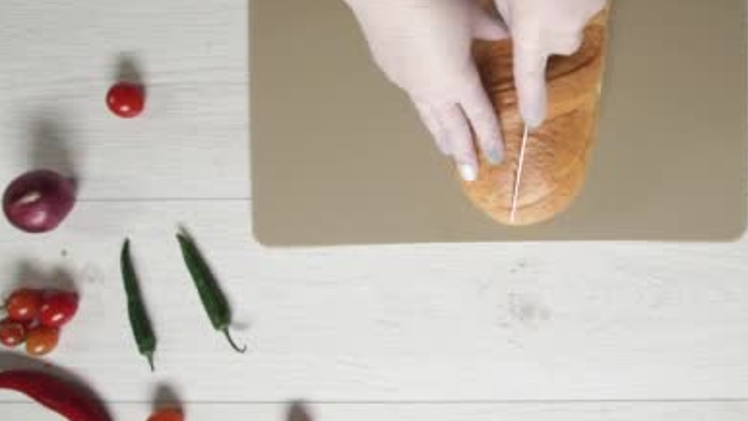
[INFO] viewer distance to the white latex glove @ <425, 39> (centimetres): 71
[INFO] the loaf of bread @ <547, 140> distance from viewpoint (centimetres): 75
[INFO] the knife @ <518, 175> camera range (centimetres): 75
